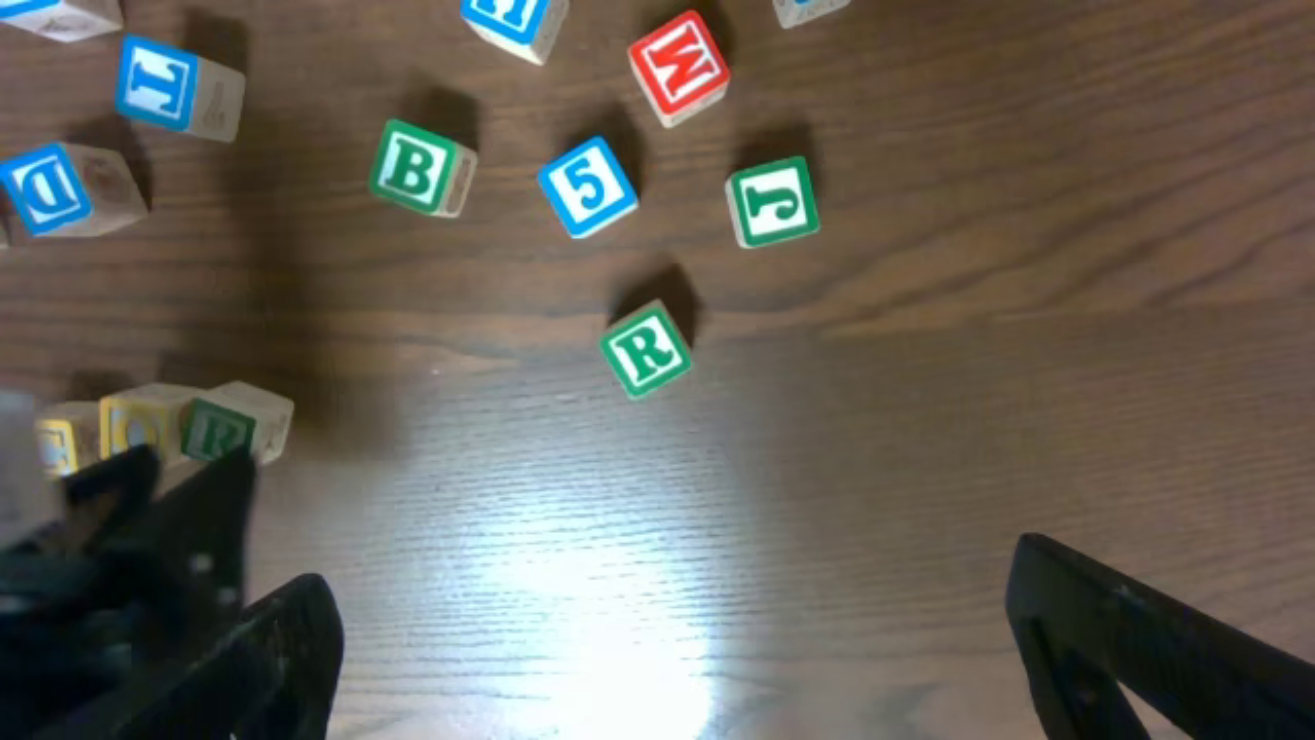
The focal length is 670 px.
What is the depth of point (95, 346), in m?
0.313
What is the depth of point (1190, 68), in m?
0.279
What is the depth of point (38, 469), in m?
0.325
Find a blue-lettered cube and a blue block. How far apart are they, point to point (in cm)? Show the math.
Blue-lettered cube: pixel (582, 181), depth ≈ 26.3 cm
Blue block: pixel (157, 68), depth ≈ 25.8 cm
Difference across the image ≈ 17.2 cm
Depth difference = 26.3 − 25.8 = 0.5 cm
Total distance = √(difference across the image² + depth difference²) = √(17.2² + 0.5²) = 17.2 cm
